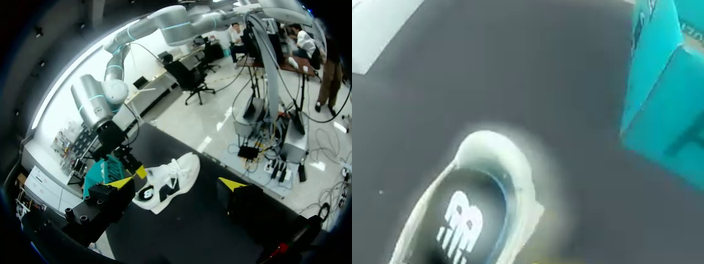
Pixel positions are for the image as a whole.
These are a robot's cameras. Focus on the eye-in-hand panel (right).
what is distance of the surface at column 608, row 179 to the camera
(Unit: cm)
27.9 centimeters
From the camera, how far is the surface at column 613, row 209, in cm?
26.4 centimeters
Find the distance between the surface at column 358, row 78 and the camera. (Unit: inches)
13.1 inches
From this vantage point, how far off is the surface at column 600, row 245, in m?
0.246 meters
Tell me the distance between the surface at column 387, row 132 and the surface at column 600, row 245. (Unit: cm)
27.8 centimeters
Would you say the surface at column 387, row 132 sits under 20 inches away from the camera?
Yes
